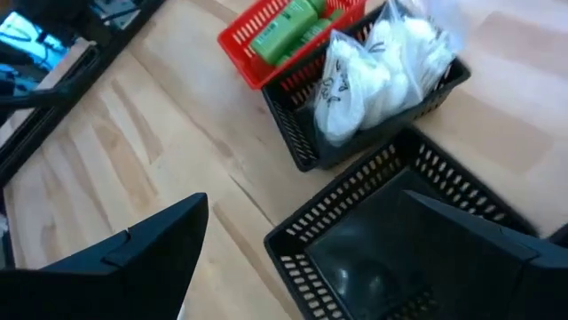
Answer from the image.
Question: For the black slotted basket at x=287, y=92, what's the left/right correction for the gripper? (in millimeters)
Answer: Left: 6 mm.

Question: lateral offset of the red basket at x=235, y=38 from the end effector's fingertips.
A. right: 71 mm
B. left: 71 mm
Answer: B

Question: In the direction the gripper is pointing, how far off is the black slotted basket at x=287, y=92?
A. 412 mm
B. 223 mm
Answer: B

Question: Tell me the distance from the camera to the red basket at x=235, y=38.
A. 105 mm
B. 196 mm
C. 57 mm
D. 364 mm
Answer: D

